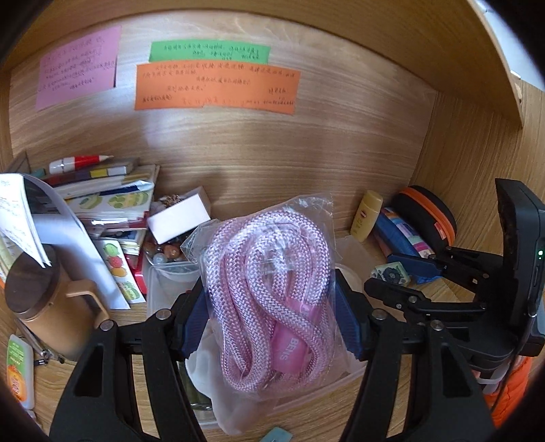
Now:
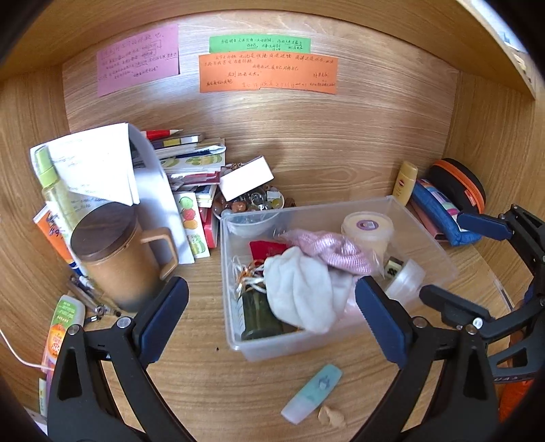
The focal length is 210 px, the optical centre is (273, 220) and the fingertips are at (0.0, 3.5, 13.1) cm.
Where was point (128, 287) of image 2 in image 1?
[63, 339]
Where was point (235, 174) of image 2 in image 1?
[166, 214]
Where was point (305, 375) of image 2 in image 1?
[254, 436]
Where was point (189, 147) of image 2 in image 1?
[116, 181]
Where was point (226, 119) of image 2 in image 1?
[163, 142]
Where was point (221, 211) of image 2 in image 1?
[153, 255]
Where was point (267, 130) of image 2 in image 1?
[209, 156]
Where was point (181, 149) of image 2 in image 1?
[107, 182]
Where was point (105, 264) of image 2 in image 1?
[35, 321]
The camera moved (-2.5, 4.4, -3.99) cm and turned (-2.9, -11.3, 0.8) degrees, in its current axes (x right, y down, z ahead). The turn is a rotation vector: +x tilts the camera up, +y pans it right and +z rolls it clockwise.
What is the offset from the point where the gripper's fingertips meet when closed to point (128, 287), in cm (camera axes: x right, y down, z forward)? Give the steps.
In image 1: (63, 339)
Lens distortion: too large to triangulate
Depth ≈ 18.4 cm
Right of the camera ≈ -16.0 cm
Down from the camera ≈ 7.5 cm
Offset = (right, down, depth) - fingertips = (-16.0, 7.5, 18.4) - (0.0, 3.5, 13.1) = (-16.0, 4.0, 5.3) cm
Would the fingertips close on that exact spot? no
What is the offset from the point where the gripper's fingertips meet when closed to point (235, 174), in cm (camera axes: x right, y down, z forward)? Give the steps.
In image 1: (166, 214)
Lens distortion: small
With the camera's turn undone = (166, 214) rotated by (2.9, 11.3, -0.8) degrees = (214, 205)
Parallax in y = 205 - 174 = 31 px
Pixels from centre = 205 - 220 = -15 px
Depth = (focal length * move down - pixels from centre * move ahead) / parallax = (210 * 4.4 - (-15) * (-3.99)) / 31 = (924 - 59.85) / 31 = 864.15 / 31 = 27.9 cm
Right of the camera ≈ -5.1 cm
Down from the camera ≈ -6.3 cm
Offset = (right, down, depth) - fingertips = (-5.1, -6.3, 27.9) - (0.0, 3.5, 13.1) = (-5.1, -9.8, 14.8) cm
Would the fingertips close on that exact spot? no
